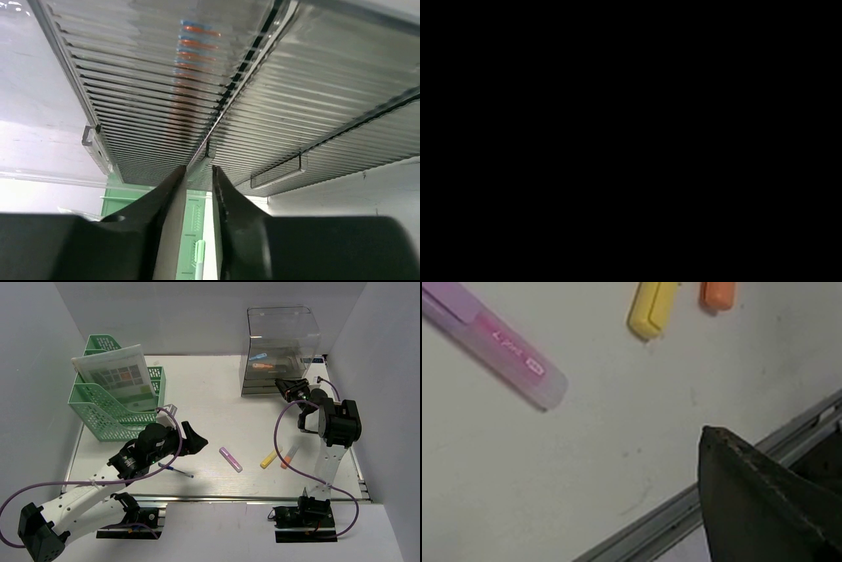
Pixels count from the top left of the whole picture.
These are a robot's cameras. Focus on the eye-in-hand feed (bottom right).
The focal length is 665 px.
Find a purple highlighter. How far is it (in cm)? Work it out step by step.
Position in the image: (476, 330)
Edge pixels: (464, 349), (493, 314)
Size in pixels = sqrt((493 - 464)^2 + (349 - 314)^2) = 45 px
Physical size: about 2.3 cm
Distance from the camera = focal length * physical size / size in pixels = 665 * 2.3 / 45 = 34.0 cm
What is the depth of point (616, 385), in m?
0.420
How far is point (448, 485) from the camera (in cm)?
33.6
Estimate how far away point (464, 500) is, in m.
0.343
